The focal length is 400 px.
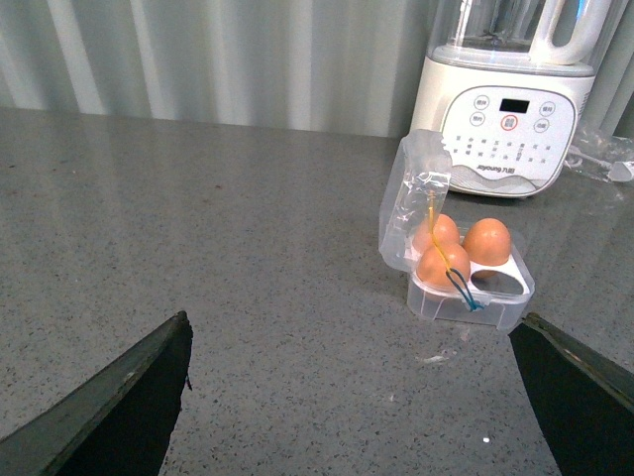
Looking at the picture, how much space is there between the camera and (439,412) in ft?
0.842

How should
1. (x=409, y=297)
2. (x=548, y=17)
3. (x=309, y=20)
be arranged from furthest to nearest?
(x=309, y=20), (x=548, y=17), (x=409, y=297)

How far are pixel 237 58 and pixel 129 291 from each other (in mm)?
539

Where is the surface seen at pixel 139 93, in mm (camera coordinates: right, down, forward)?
(-349, -296, 773)

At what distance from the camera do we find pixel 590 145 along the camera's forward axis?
688mm

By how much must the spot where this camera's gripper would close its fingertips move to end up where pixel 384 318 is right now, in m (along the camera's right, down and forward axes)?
(0.048, 0.041, 0.227)

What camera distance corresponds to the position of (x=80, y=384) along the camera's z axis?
0.853 ft

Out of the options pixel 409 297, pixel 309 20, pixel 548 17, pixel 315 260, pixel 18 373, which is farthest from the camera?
pixel 309 20

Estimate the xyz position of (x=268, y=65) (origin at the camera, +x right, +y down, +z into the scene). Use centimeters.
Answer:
(-8.8, -32.7, 72.5)

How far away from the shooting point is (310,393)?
26.4cm

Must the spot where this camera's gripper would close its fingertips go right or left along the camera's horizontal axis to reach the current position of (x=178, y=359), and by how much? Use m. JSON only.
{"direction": "left", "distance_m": 0.041}

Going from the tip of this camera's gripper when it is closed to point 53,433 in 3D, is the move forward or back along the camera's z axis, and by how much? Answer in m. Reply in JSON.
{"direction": "back", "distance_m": 0.041}

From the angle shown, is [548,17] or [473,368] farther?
[548,17]

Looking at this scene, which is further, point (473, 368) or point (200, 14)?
point (200, 14)

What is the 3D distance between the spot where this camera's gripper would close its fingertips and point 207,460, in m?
0.172

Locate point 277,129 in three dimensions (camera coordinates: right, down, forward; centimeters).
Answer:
(-7.7, -22.8, 78.7)

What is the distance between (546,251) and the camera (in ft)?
1.447

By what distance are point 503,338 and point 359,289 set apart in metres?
0.126

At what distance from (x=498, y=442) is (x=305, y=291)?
185mm

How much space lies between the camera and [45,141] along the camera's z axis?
65.3cm

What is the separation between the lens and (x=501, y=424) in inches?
9.88

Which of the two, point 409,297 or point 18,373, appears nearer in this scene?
point 18,373

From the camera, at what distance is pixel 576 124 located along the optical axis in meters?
0.466

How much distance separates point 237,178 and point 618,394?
0.532 metres

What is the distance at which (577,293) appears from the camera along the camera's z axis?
14.84 inches

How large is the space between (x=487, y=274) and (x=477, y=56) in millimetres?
294

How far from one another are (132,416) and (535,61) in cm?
55.6
